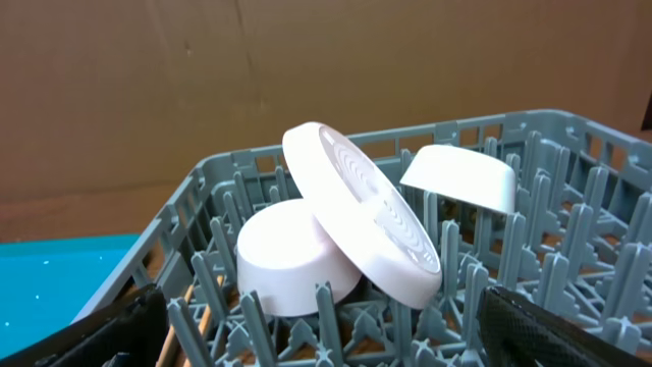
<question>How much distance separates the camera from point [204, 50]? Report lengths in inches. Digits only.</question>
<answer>21.7</answer>
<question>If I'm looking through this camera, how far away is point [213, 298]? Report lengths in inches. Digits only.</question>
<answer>11.5</answer>
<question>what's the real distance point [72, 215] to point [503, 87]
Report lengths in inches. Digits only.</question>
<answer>31.4</answer>
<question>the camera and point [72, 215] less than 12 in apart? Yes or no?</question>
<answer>no</answer>
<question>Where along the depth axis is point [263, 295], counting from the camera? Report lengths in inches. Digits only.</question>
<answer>10.2</answer>
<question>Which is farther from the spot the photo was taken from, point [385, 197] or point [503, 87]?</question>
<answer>point [503, 87]</answer>
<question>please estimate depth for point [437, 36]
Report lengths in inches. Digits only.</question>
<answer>20.8</answer>
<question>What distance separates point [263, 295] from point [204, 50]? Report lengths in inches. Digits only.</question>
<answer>17.8</answer>
